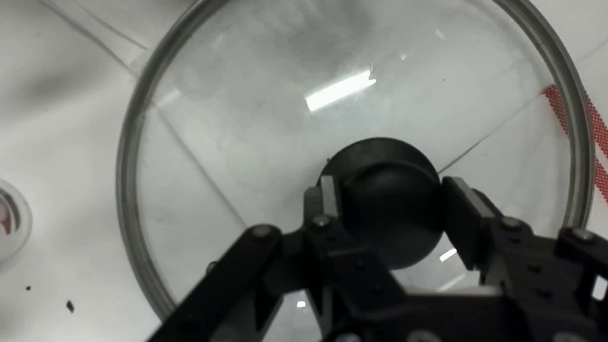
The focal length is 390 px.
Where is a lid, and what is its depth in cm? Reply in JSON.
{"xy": [319, 58], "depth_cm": 21.1}
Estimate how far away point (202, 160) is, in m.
0.209
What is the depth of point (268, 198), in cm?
21.4
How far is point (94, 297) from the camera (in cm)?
20.8
